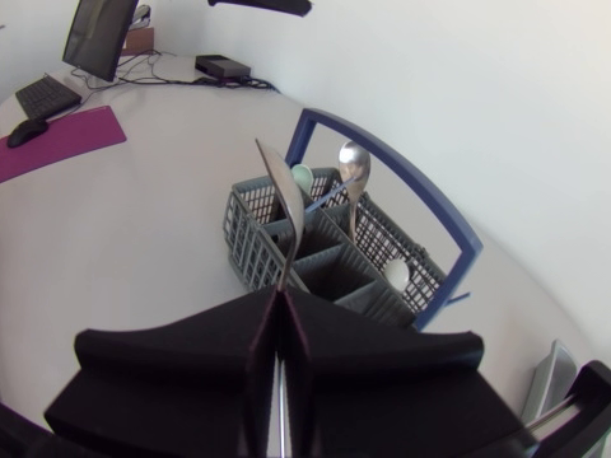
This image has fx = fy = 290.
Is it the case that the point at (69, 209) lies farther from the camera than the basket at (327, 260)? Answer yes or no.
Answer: yes
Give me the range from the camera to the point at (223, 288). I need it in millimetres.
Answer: Looks like 339 millimetres.
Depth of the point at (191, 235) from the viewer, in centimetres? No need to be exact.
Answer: Roughly 38 centimetres from the viewpoint.
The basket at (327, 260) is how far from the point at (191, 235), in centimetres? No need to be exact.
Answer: 21 centimetres
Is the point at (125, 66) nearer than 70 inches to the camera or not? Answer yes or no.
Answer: yes
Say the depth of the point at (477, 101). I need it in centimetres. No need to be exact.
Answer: Close to 52 centimetres.
